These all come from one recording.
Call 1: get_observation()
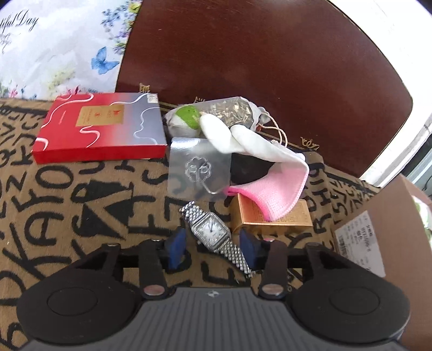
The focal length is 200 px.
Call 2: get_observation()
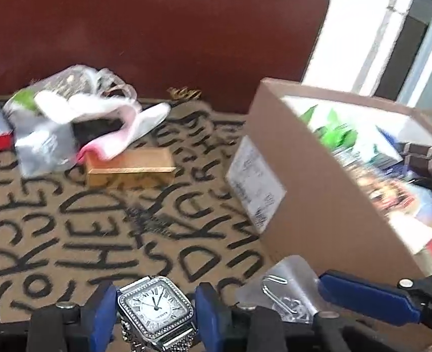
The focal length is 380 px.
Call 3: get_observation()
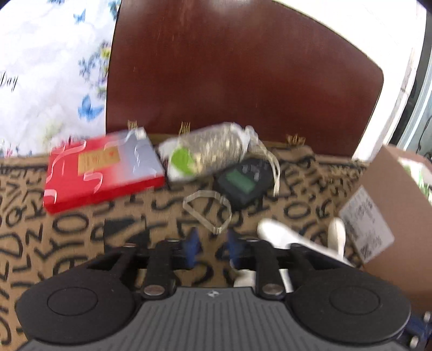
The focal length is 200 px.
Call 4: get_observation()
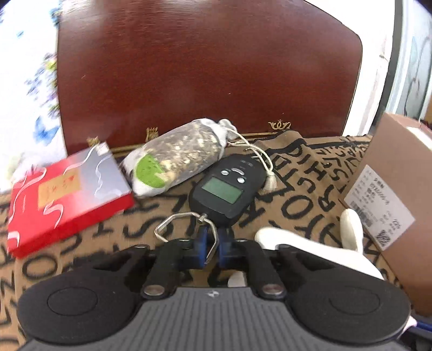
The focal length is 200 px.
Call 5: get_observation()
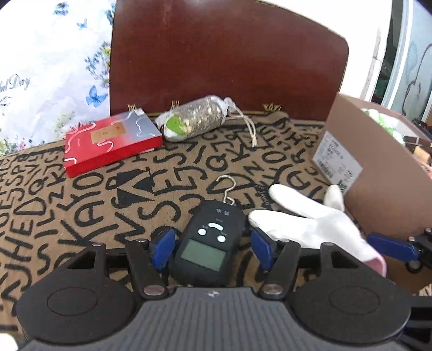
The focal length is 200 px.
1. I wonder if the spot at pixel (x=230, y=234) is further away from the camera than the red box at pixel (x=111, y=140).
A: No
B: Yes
A: No
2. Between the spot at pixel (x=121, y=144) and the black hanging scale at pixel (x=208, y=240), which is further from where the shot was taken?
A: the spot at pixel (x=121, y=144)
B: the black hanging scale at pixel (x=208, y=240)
A: the spot at pixel (x=121, y=144)
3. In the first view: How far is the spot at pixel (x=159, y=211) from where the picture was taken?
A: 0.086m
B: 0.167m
B: 0.167m
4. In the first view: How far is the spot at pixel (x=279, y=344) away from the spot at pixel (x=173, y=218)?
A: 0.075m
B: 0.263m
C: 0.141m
C: 0.141m
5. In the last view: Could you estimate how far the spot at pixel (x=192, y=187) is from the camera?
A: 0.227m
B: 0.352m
A: 0.227m
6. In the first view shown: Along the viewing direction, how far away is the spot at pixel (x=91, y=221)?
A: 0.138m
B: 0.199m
A: 0.138m
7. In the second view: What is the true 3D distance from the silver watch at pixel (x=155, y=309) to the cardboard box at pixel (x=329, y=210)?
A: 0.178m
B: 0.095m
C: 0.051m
A: 0.178m
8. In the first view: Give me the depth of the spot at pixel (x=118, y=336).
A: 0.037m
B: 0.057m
A: 0.037m
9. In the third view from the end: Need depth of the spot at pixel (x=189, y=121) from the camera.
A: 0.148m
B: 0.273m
B: 0.273m
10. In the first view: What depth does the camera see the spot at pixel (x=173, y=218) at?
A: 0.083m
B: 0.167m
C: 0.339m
B: 0.167m
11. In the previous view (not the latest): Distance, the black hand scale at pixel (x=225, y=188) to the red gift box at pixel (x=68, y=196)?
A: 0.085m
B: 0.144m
B: 0.144m
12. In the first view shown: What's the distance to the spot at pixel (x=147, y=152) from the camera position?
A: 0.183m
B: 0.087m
A: 0.183m
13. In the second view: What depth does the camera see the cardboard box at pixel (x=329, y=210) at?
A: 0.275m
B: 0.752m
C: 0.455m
A: 0.275m
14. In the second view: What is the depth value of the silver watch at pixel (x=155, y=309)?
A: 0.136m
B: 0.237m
A: 0.136m
